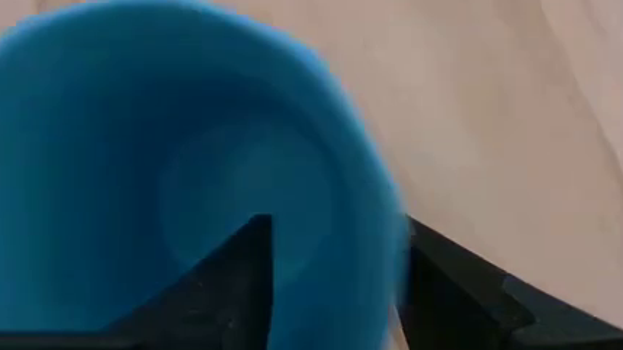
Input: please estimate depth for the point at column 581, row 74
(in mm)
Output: 168 mm
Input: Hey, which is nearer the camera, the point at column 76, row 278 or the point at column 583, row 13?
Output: The point at column 76, row 278
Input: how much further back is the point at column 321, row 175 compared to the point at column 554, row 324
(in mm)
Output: 102 mm
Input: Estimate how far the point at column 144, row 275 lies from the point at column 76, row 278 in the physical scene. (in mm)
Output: 30 mm
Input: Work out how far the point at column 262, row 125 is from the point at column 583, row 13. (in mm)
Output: 122 mm
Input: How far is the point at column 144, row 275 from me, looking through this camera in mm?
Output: 148 mm
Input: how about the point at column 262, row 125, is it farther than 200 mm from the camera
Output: No
